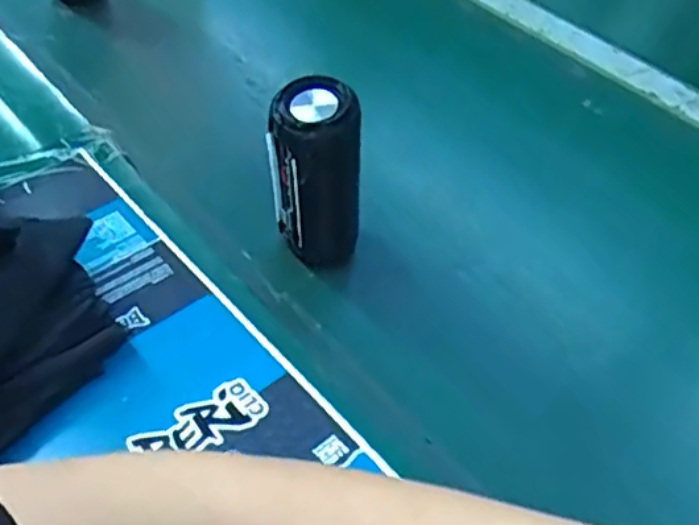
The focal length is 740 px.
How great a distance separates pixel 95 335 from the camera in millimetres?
486

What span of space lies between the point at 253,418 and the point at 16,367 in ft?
0.481

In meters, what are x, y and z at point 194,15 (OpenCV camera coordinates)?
(-0.194, -0.309, 0.928)

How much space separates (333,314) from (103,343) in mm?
167

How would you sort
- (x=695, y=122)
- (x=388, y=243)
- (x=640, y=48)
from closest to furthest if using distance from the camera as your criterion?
1. (x=388, y=243)
2. (x=695, y=122)
3. (x=640, y=48)

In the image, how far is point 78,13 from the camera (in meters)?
0.797

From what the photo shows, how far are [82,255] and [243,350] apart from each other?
0.470 ft

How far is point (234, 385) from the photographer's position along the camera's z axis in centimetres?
48.9

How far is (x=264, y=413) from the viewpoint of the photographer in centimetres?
48.1

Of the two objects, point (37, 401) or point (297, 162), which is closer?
point (37, 401)

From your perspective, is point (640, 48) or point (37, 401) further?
point (640, 48)

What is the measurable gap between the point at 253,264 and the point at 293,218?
2.11 inches

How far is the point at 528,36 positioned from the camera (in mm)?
818

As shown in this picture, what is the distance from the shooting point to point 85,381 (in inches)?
18.80

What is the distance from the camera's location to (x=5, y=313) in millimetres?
438

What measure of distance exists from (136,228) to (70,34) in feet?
1.116

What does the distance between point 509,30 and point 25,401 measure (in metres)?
0.627

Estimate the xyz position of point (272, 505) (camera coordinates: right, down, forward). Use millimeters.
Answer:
(-29, 91, 277)

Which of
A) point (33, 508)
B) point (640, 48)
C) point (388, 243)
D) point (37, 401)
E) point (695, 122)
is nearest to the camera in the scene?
point (33, 508)

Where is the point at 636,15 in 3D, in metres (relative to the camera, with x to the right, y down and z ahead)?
(0.475, -0.410, 1.234)

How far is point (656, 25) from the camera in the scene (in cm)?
122.7

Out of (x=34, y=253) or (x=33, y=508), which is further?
(x=34, y=253)

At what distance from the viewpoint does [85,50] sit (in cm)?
81.0
